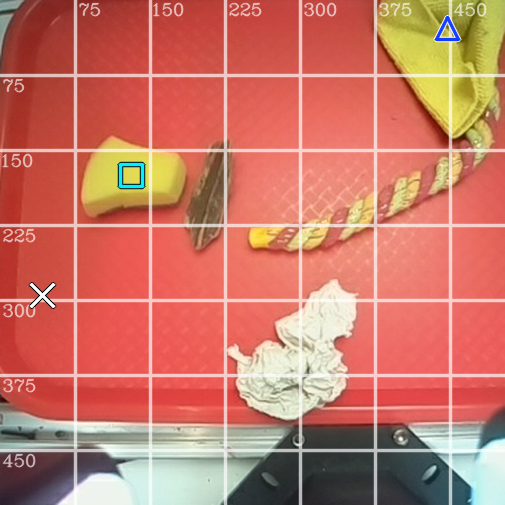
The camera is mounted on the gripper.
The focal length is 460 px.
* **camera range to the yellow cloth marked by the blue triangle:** 12 inches
